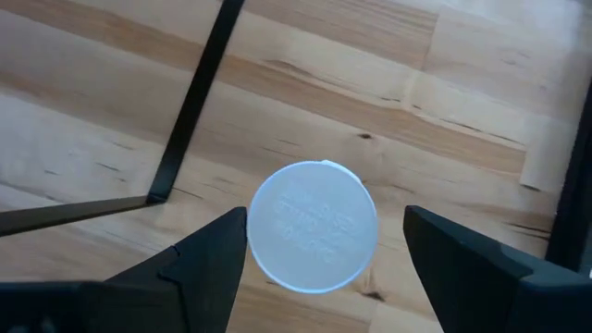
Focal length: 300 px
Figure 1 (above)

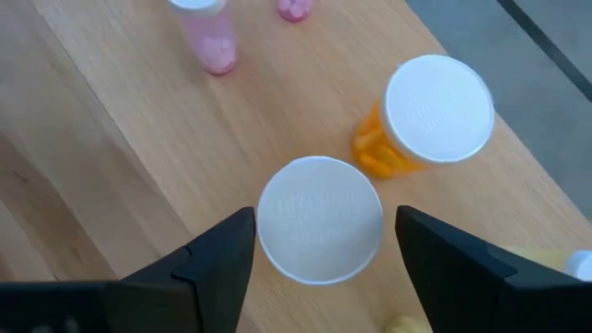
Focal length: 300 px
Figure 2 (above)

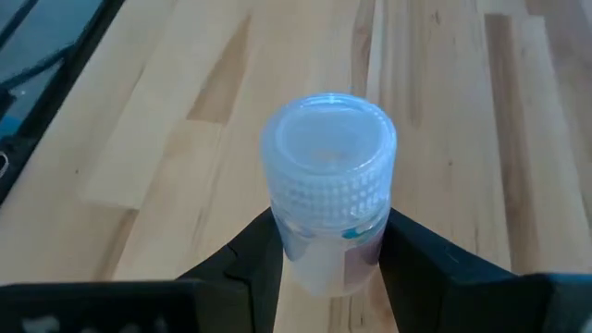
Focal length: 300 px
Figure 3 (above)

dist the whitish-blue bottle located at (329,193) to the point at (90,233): 18.5 centimeters
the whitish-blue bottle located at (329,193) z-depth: 6.4 centimeters
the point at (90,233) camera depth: 18.4 centimeters
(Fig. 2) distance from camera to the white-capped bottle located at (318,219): 10.1 centimeters
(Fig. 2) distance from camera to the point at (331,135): 17.7 centimeters
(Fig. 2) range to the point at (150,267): 6.4 centimeters
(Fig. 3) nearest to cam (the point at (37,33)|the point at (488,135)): The point at (488,135)
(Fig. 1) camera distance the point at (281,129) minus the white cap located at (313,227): 6.9 centimeters
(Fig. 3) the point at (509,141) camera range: 19.3 centimeters
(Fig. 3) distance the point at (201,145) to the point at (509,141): 20.5 centimeters
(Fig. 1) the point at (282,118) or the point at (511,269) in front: The point at (511,269)
